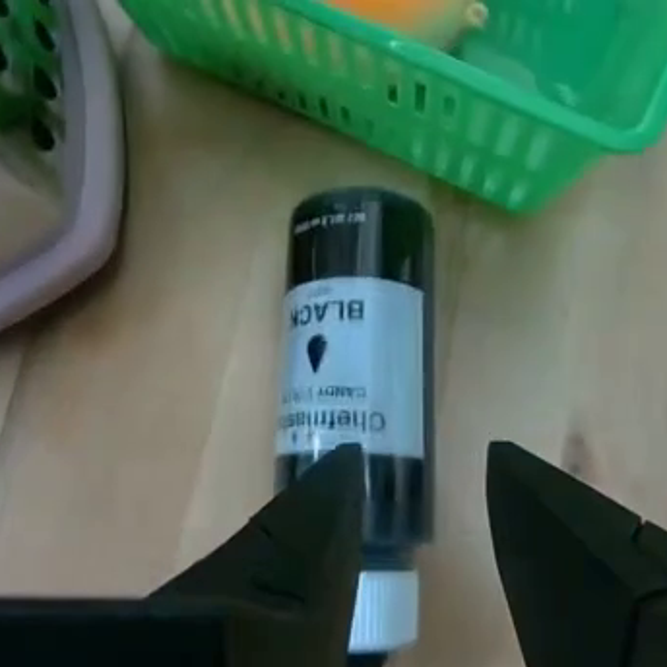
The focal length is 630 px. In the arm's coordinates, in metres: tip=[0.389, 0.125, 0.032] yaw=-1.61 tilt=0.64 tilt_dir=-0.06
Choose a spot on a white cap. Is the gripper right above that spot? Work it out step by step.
White cap: pixel (377, 619)
Where the gripper would land: (421, 475)
Offset right in the picture ≈ -0.009 m
Offset up in the picture ≈ -0.026 m
Picture right, in the arm's axes = (cos(yaw), sin(yaw)) = (cos(-1.61), sin(-1.61)) = (-0.039, -0.999)
Picture up, in the arm's axes = (-sin(yaw), cos(yaw)) = (0.999, -0.039)
Move = offset right × picture right + offset up × picture up = -0.009 × (-0.039, -0.999) + (-0.026) × (0.999, -0.039) = (-0.026, 0.010) m
New position = tip + move = (0.389, 0.125) + (-0.026, 0.010) = (0.363, 0.135) m
Length of the move = √((-0.026)² + 0.010²) = 0.028 m
Lined up (within 0.02 m)? 0.028 ≥ 0.02, so no
